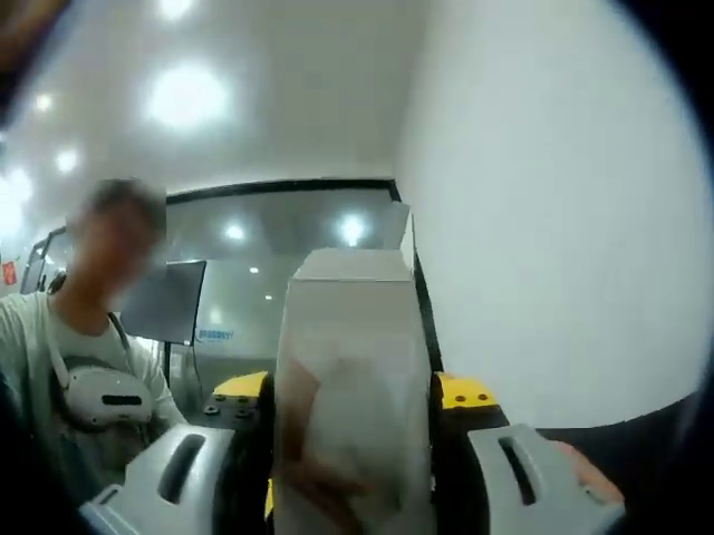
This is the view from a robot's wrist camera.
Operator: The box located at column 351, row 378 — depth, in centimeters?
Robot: 8.6 cm
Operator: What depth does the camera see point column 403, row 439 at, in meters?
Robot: 0.069 m
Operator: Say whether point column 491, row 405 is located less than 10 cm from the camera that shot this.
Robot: yep
